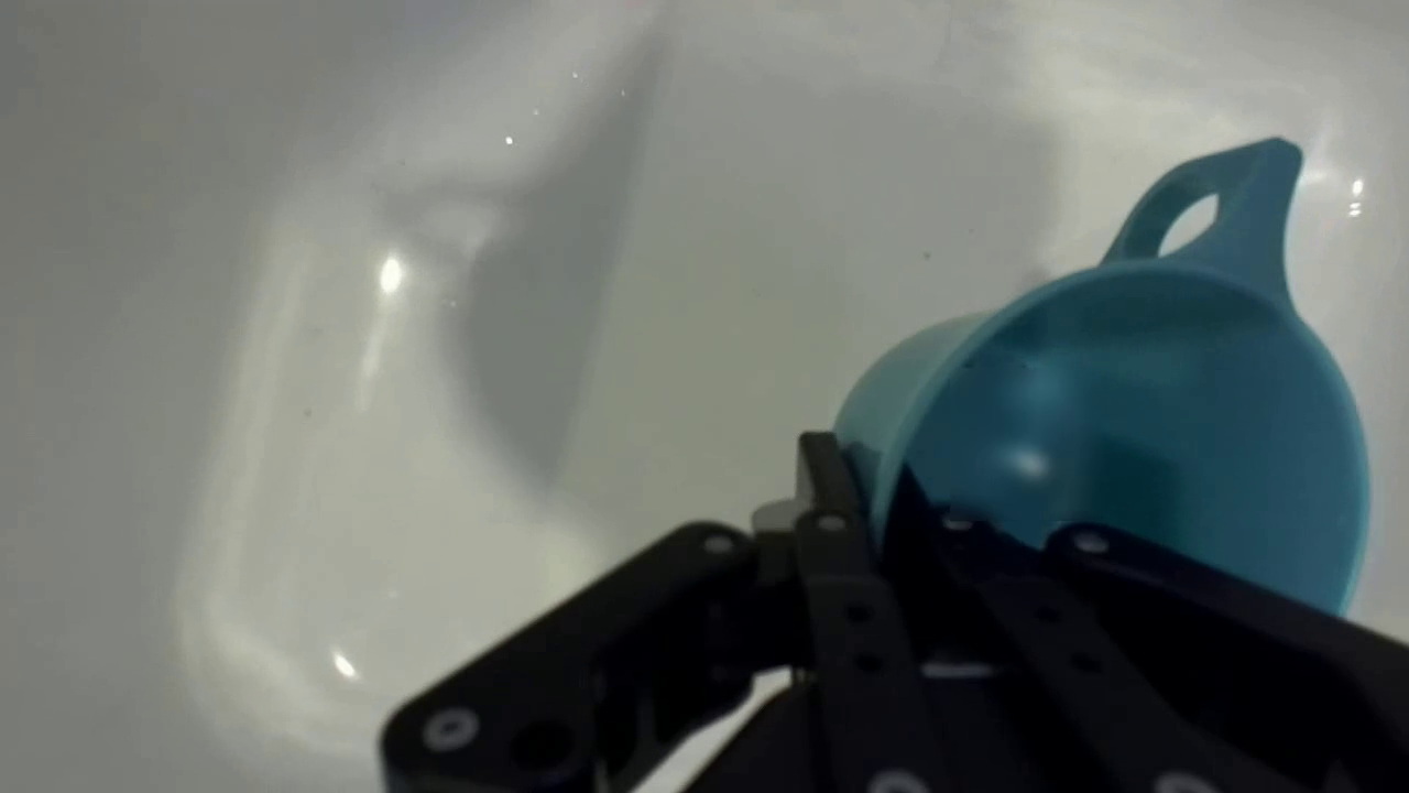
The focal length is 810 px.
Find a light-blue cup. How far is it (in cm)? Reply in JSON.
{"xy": [1132, 405], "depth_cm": 18.8}
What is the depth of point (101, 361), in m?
0.273
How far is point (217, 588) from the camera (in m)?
0.286
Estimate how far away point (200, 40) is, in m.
0.261
